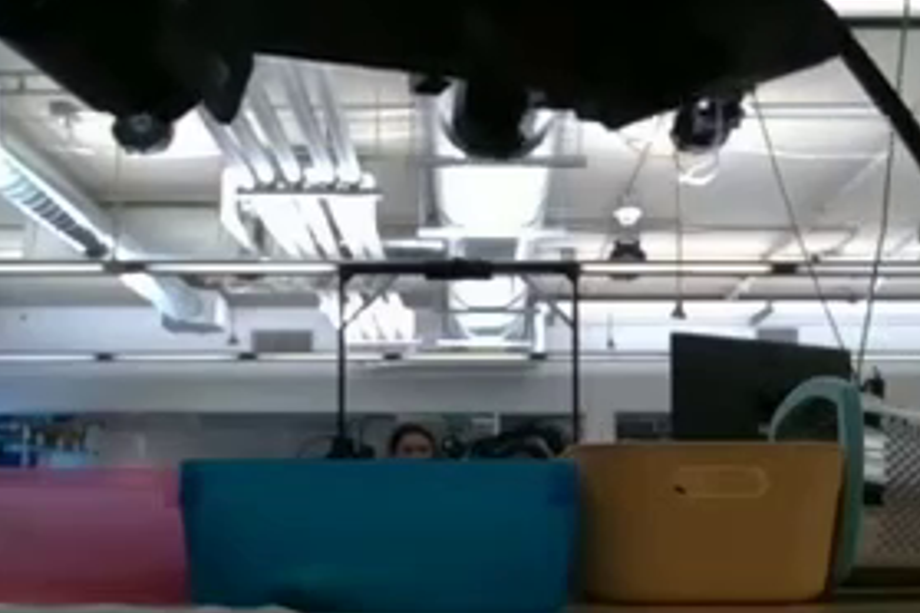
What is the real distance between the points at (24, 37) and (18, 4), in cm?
1.3
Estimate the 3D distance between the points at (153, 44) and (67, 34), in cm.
2.8
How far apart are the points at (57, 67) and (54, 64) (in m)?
0.002
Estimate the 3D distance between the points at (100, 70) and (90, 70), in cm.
0.3
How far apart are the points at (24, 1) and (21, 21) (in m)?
0.005
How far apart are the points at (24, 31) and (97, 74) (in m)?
0.03
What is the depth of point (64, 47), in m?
0.31
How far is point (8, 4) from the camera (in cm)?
29.3
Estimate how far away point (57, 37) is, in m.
0.30
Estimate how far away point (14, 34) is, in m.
0.30
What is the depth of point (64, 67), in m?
0.32
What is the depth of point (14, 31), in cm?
30.0
